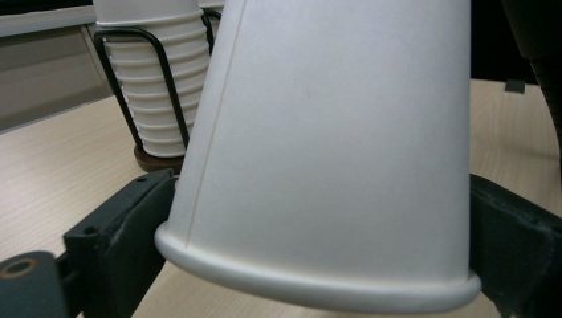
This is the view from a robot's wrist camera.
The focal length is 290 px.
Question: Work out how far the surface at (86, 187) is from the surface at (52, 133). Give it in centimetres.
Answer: 18.8 cm

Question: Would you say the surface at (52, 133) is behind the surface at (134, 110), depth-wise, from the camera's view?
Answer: Yes

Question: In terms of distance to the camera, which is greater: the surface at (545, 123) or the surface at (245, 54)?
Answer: The surface at (545, 123)

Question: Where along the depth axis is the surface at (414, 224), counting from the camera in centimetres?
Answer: 5.5 cm

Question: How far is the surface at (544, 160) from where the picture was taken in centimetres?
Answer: 24.6 cm

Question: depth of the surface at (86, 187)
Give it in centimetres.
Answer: 27.4 cm

